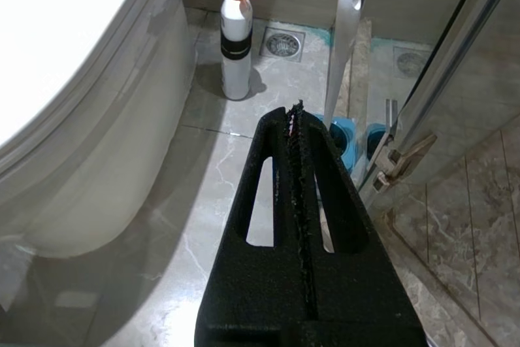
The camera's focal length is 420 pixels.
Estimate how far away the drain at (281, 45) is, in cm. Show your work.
Physical span ≈ 7.9 cm
Edges: (266, 45), (299, 45)
Span in the image = 299 - 266 = 33 px
Depth = focal length * physical span / span in the image = 420 * 7.9 / 33 = 100.5 cm
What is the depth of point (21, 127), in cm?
34.0
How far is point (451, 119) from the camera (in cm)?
42.2
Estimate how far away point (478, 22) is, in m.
0.30
